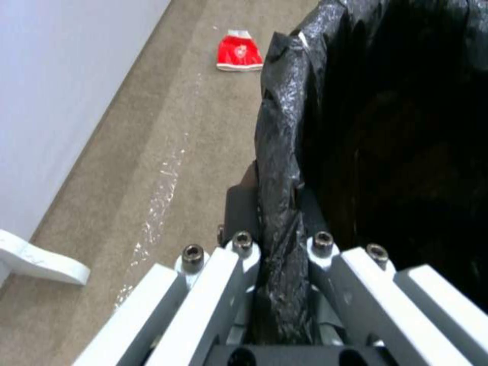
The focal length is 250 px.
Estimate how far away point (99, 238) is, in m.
0.553
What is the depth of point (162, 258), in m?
0.545
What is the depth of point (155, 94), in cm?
78.8
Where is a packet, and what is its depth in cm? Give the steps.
Pixel: (239, 52)
Edges: (217, 51), (259, 51)
Apparent span = 259 - 217 = 42 px
Real span: about 15.0 cm
Distance from the camera = focal length * real span / apparent span = 250 * 15.0 / 42 = 89.3 cm
